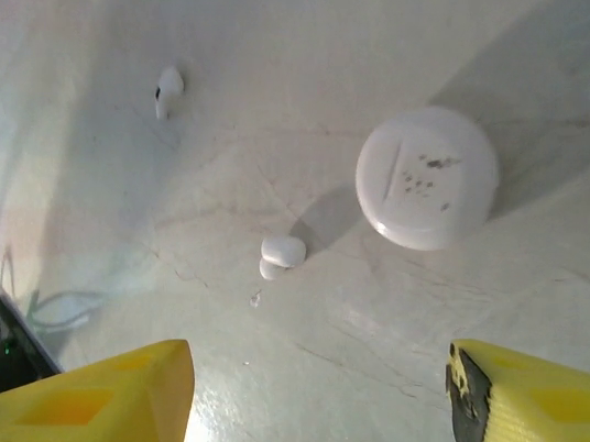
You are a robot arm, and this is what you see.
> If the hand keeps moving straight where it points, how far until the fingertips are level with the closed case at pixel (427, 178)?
about 6.0 cm
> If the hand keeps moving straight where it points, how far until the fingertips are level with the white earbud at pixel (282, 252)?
about 9.3 cm
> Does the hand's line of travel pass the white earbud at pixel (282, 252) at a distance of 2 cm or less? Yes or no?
no
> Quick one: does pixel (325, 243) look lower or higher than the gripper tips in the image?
higher
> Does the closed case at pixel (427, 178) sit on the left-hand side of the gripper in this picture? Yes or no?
no
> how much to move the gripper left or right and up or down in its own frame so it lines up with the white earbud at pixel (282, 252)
left 1.5 cm, down 3.2 cm
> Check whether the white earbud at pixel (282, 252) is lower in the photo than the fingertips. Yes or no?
no
